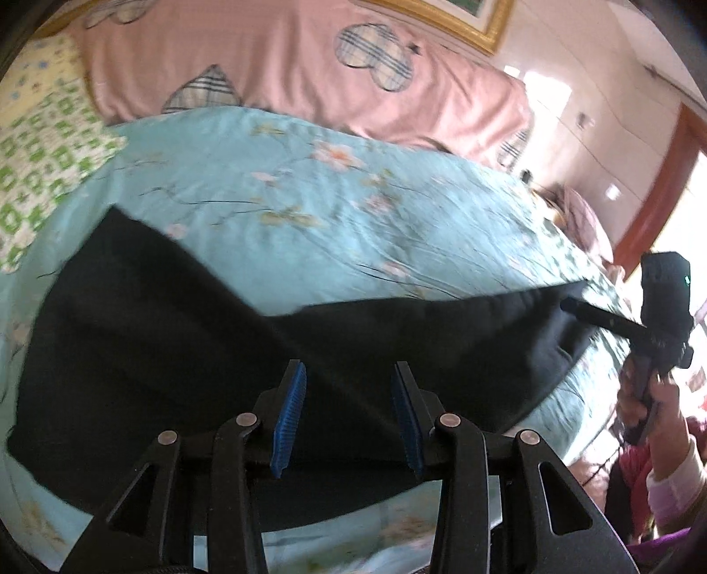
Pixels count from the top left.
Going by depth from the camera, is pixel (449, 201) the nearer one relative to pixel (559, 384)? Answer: no
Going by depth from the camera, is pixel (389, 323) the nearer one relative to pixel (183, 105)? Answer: yes
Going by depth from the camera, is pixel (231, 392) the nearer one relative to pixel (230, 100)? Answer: yes
